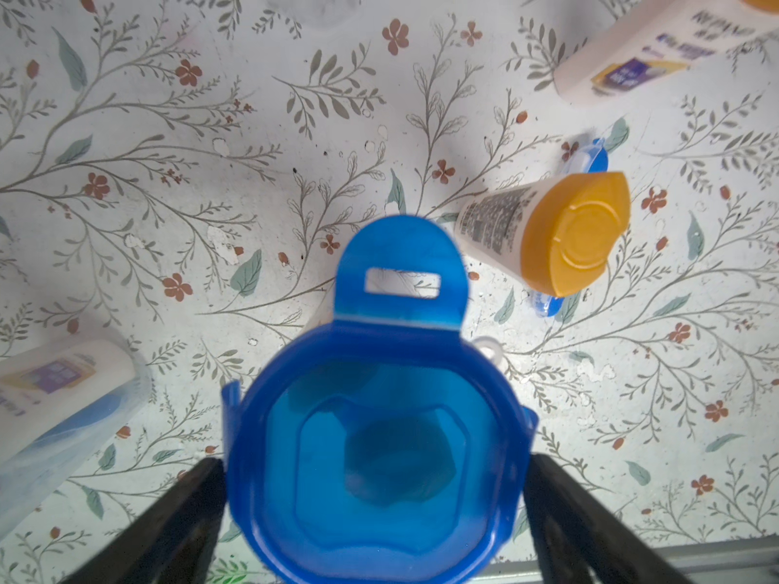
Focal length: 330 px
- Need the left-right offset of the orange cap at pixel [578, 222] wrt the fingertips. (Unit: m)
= 0.065 right
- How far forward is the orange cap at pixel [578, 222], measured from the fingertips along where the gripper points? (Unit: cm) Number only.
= 4.4
